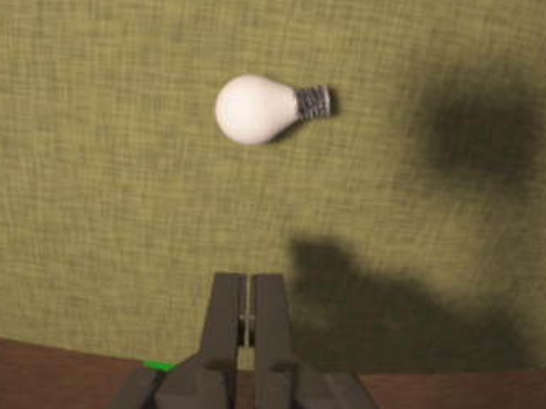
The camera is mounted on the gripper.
Give me the depth of the bulb at <265, 107>.
[A] 15.9 cm
[B] 10.6 cm
A

Give me the depth of the spot at pixel <125, 353>.
[A] 25.9 cm
[B] 53.1 cm
A

Give me the depth of the spot at pixel <305, 23>.
[A] 35.5 cm
[B] 3.6 cm
[C] 7.8 cm
[D] 16.6 cm
D

Give me the depth of the spot at pixel <109, 102>.
[A] 27.5 cm
[B] 17.8 cm
B

Give me the depth of the spot at pixel <425, 357>.
[A] 13.5 cm
[B] 27.7 cm
B

Give me the depth of the spot at pixel <64, 283>.
[A] 22.8 cm
[B] 14.5 cm
[C] 9.3 cm
A

What's the range from the camera to the spot at pixel <86, 43>?
[A] 23.2 cm
[B] 16.4 cm
B

